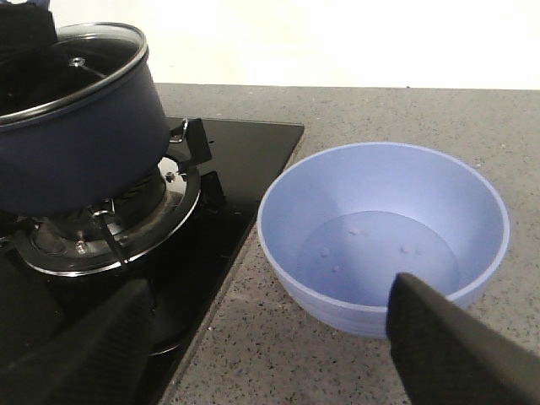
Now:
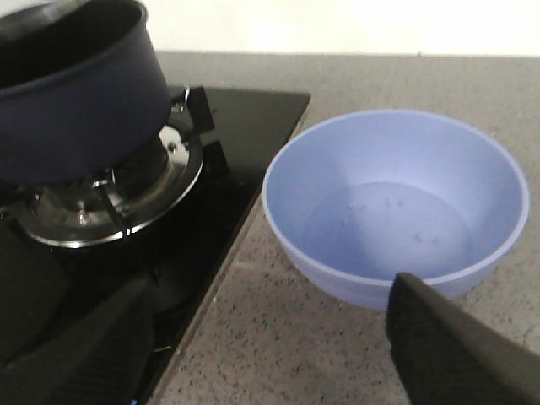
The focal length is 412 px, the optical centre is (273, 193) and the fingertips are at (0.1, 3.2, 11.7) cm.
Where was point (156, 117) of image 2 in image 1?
[155, 149]
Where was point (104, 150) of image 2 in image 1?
[105, 181]
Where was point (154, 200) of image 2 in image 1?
[152, 229]
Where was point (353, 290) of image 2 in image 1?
[346, 317]
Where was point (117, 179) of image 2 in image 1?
[116, 209]
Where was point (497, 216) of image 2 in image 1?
[481, 243]
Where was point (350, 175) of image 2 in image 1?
[343, 205]
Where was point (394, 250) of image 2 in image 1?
[386, 278]
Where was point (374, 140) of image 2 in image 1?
[364, 170]
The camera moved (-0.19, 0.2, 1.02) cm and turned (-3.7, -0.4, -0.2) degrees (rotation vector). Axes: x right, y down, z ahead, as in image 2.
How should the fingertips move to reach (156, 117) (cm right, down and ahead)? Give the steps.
Match in image 1: (155, 149)
Lens distortion: small
With the camera's turn undone = (155, 149) rotated by (3.7, 0.4, 0.2) degrees = (157, 122)
Shift in y = 122 - 117 = 5 px, too small to triangulate
Estimated depth ≈ 32.7 cm
Right of the camera = (x - centre x) × depth / focal length = (156 - 273) × 32.7 / 412 = -9.3 cm
Down from the camera = (y - centre y) × depth / focal length = (117 - 193) × 32.7 / 412 = -6.0 cm
Offset = (right, down, depth) - fingertips = (-9.3, -6.0, 32.7) - (0.1, 3.2, 11.7) = (-9.4, -9.2, 21.0) cm
Is that point where the fingertips would close? no
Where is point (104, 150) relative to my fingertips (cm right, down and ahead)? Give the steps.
Match in image 1: (105, 181)
Lens distortion: small
With the camera's turn undone = (105, 181) rotated by (3.7, 0.4, 0.2) degrees = (108, 154)
Shift in x = 108 - 104 = 4 px, too small to triangulate
Estimated depth ≈ 29.7 cm
Right of the camera = (x - centre x) × depth / focal length = (104 - 273) × 29.7 / 412 = -12.2 cm
Down from the camera = (y - centre y) × depth / focal length = (150 - 193) × 29.7 / 412 = -3.1 cm
Offset = (right, down, depth) - fingertips = (-12.2, -3.1, 29.7) - (0.1, 3.2, 11.7) = (-12.3, -6.3, 18.0) cm
Is that point where the fingertips would close? no
